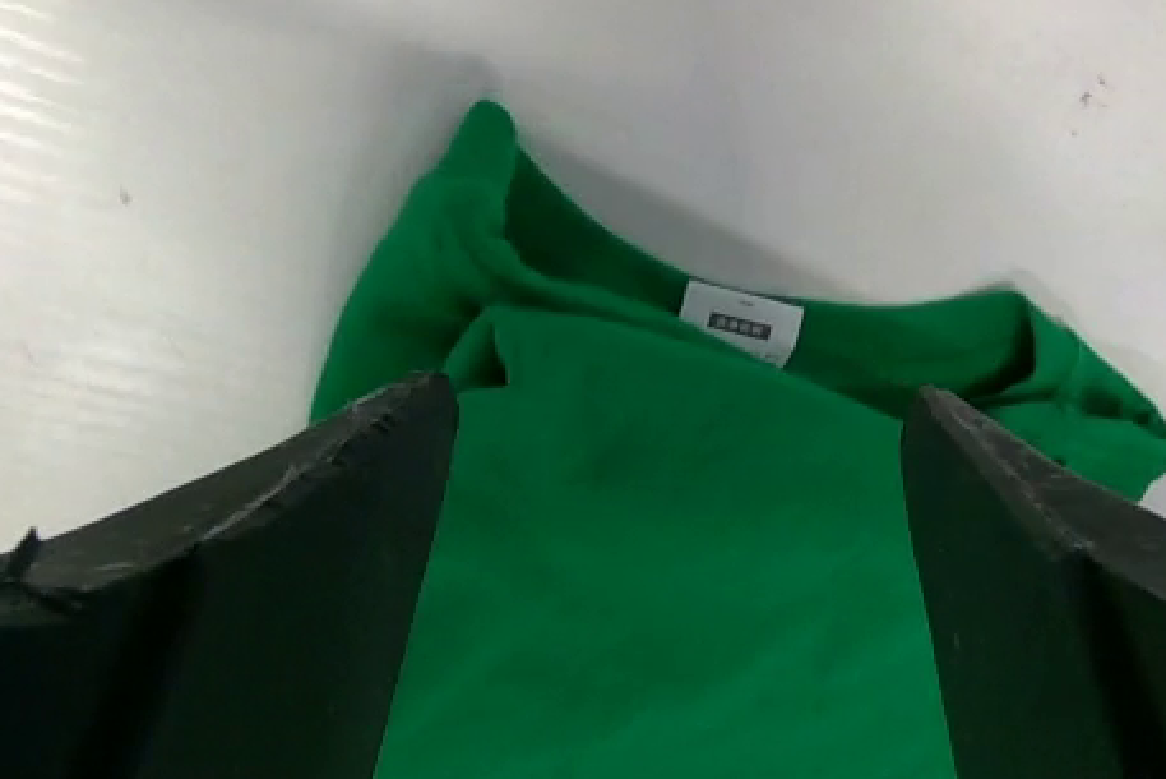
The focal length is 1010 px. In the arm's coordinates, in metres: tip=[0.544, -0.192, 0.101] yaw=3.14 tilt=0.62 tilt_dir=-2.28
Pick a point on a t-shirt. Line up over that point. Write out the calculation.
T-shirt: at (641, 634)
Going straight down, the gripper lands at: (546, 240)
Offset right in the image ~ 0.011 m
Offset up in the image ~ -0.094 m
Image right, in the arm's axes = (cos(yaw), sin(yaw)) = (cos(3.14), sin(3.14)) = (-1.000, 0.002)
Image up, in the arm's axes = (-sin(yaw), cos(yaw)) = (-0.002, -1.000)
Move = offset right * image right + offset up * image up = 0.011 * (-1.000, 0.002) + (-0.094) * (-0.002, -1.000) = (-0.011, 0.094) m
Target = tip + move = (0.544, -0.192) + (-0.011, 0.094) = (0.533, -0.098) m
Length of the move = sqrt((-0.011)**2 + 0.094**2) = 0.095 m
Lined up before the move (within 0.02 m)? 0.095 >= 0.02, so no
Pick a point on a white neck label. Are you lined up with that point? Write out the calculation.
White neck label: at (741, 323)
Going straight down, the gripper lands at: (546, 240)
Offset right in the image ~ 0.044 m
Offset up in the image ~ -0.028 m
Image right, in the arm's axes = (cos(yaw), sin(yaw)) = (cos(3.14), sin(3.14)) = (-1.000, 0.002)
Image up, in the arm's axes = (-sin(yaw), cos(yaw)) = (-0.002, -1.000)
Move = offset right * image right + offset up * image up = 0.044 * (-1.000, 0.002) + (-0.028) * (-0.002, -1.000) = (-0.044, 0.028) m
Target = tip + move = (0.544, -0.192) + (-0.044, 0.028) = (0.500, -0.164) m
Length of the move = sqrt((-0.044)**2 + 0.028**2) = 0.052 m
Lined up (within 0.02 m)? 0.052 >= 0.02, so no
